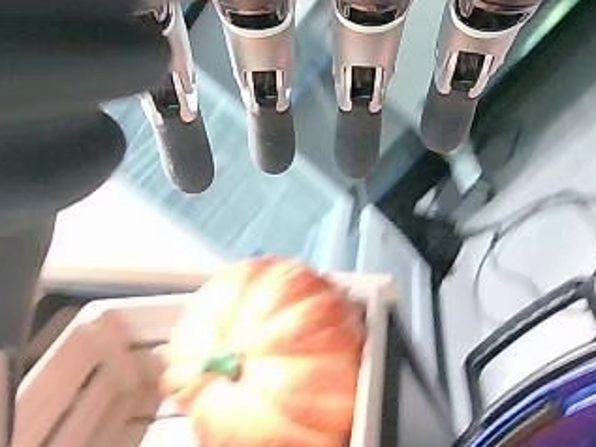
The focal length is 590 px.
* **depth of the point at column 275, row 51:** 12.3cm
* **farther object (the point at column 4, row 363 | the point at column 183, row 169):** the point at column 183, row 169
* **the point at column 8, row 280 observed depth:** 7.4cm
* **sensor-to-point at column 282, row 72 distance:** 13.1cm
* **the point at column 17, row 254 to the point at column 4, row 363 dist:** 2.6cm
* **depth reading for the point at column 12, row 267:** 7.2cm
